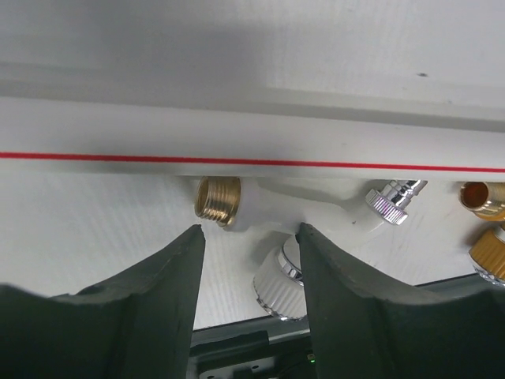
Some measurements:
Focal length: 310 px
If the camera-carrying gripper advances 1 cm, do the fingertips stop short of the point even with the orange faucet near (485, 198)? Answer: Yes
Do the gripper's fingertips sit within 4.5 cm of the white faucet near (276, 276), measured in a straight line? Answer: Yes
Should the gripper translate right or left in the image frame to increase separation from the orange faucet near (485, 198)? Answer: Left
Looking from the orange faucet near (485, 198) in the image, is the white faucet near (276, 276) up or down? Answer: Down
